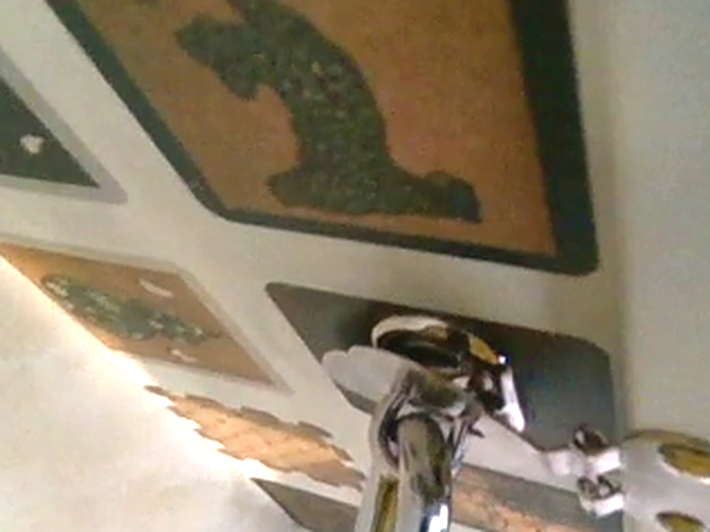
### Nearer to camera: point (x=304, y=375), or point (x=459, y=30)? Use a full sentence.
Of point (x=459, y=30) and point (x=304, y=375), the one nearer the lens is point (x=459, y=30).

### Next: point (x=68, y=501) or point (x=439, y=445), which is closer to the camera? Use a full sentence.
Between point (x=68, y=501) and point (x=439, y=445), the one more in the foreground is point (x=439, y=445).

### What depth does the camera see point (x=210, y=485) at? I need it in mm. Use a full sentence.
Seen from the camera, point (x=210, y=485) lies at a depth of 142 mm.

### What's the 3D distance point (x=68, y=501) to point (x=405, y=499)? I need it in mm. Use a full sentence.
The vector from point (x=68, y=501) to point (x=405, y=499) has a length of 56 mm.

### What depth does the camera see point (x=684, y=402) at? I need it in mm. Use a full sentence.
Along the camera's viewing axis, point (x=684, y=402) is 65 mm out.

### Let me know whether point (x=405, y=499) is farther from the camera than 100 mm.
no

